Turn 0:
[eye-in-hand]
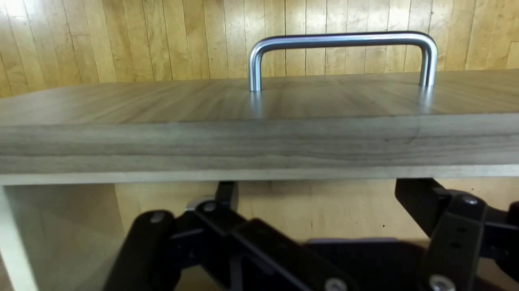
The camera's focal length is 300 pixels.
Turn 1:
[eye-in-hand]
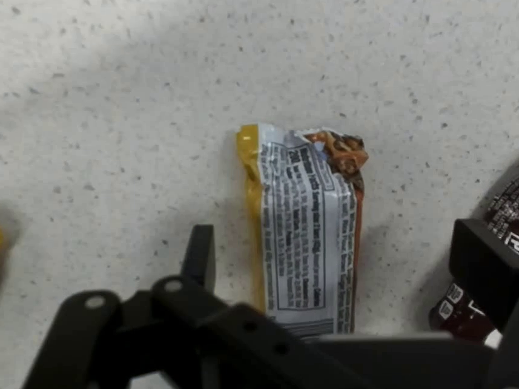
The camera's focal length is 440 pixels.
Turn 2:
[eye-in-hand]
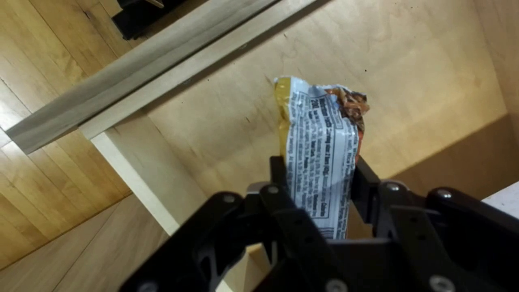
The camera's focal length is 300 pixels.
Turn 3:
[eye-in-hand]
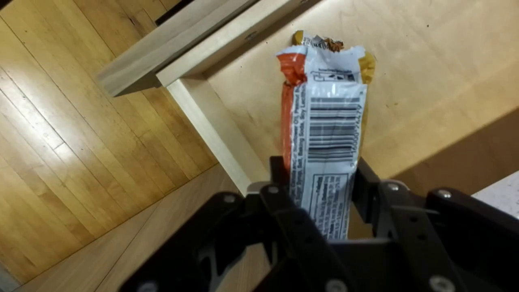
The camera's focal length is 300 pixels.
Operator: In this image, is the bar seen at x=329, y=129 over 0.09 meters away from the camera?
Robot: Yes.
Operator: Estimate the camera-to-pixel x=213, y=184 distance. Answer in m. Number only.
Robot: 0.791
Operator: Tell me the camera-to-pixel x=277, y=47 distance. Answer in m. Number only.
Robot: 0.306
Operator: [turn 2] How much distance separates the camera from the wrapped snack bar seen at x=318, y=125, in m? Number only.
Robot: 0.143
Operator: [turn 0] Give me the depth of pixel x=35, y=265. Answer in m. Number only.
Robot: 0.160
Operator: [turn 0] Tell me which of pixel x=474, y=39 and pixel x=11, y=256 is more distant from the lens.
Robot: pixel x=474, y=39
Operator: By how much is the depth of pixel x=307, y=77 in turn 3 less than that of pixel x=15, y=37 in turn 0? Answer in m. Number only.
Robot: 0.757
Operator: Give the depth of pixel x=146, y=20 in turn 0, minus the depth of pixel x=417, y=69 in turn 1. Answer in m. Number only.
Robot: 0.690
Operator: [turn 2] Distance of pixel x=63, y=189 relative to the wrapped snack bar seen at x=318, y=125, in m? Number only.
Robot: 1.202
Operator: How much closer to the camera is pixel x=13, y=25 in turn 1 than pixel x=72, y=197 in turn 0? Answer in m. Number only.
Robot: 0.043
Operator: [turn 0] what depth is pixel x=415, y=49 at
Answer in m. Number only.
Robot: 0.860
